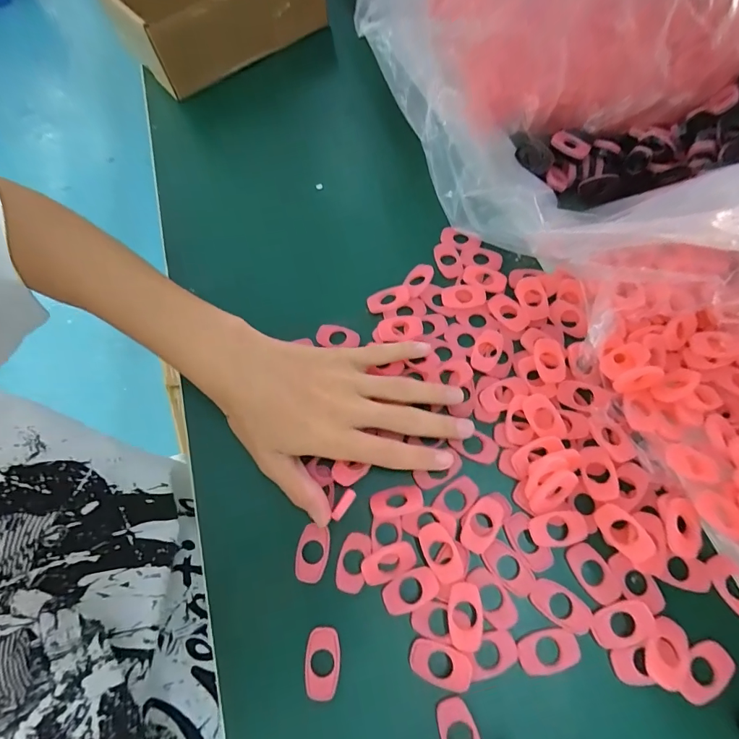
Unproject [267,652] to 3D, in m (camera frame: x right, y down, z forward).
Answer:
(-0.069, 0.193, 0.275)

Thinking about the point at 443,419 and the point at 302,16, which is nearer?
the point at 443,419

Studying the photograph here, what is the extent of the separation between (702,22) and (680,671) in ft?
1.49

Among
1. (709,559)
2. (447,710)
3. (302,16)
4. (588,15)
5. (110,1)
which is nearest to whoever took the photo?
(447,710)

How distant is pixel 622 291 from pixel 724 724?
0.25 meters

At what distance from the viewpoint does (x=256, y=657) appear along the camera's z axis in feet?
0.90

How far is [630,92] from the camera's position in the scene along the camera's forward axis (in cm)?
34.4

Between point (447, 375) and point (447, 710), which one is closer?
point (447, 710)

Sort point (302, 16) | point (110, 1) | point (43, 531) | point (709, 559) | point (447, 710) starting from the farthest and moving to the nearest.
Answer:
point (302, 16), point (110, 1), point (43, 531), point (709, 559), point (447, 710)

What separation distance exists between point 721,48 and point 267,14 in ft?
1.42

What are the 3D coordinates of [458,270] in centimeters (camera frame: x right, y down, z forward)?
(7.2, -8.0, 32.6)

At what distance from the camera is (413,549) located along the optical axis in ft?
0.79

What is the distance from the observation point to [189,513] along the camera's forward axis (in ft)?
1.34

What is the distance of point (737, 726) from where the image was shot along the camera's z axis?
0.20 meters

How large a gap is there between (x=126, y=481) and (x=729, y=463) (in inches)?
16.27

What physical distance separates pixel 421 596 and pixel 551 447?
0.12 metres

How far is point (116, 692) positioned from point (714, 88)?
636 mm

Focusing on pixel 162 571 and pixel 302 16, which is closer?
pixel 162 571

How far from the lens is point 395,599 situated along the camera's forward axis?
0.760ft

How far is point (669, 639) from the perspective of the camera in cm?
21.4

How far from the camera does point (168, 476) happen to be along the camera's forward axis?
33.7cm

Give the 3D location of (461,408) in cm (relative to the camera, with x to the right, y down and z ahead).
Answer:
(6.3, 2.7, 27.4)

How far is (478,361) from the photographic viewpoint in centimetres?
28.6
